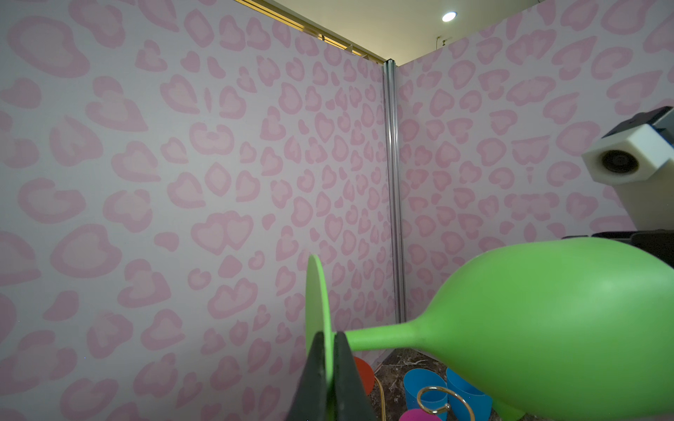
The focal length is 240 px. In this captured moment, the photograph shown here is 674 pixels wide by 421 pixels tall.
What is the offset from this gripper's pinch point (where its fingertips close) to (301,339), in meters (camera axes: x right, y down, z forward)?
(-0.066, 0.256, 0.506)

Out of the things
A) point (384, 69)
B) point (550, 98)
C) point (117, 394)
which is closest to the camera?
point (117, 394)

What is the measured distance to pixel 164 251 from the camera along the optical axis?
1.325 feet

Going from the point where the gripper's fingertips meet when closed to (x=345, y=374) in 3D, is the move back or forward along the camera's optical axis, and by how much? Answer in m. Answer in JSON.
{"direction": "back", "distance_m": 0.024}

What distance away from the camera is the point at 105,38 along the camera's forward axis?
35.4cm

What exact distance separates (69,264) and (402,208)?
0.842 m

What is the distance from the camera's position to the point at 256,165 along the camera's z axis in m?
0.523

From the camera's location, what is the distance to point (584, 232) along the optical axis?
1.832 feet

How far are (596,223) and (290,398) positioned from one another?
2.685 ft

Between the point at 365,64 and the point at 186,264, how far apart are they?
0.743 meters

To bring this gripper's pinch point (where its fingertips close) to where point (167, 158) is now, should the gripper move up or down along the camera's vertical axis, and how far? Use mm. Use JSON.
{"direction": "up", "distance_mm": 136}

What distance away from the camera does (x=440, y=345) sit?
0.339 feet

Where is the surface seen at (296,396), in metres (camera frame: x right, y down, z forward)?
(-0.008, 0.047, 0.064)

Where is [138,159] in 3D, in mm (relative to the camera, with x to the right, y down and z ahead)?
(-306, -77, 382)

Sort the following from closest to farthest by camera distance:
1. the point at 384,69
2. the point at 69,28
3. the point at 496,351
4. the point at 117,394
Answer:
the point at 496,351 < the point at 69,28 < the point at 117,394 < the point at 384,69

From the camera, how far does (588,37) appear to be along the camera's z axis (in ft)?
1.702

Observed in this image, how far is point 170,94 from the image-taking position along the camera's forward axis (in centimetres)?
41.2

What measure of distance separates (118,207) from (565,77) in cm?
94.4

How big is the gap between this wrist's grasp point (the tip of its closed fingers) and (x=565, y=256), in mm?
105

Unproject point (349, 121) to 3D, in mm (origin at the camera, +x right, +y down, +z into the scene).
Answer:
(65, -257, 726)

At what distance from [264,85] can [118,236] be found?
391 millimetres

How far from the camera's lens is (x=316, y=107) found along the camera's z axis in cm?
64.0

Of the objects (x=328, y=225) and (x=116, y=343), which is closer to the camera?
(x=116, y=343)

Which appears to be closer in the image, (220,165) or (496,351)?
(496,351)

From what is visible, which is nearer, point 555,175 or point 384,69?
point 555,175

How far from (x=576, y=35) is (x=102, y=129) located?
3.117 ft

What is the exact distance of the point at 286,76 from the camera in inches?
22.65
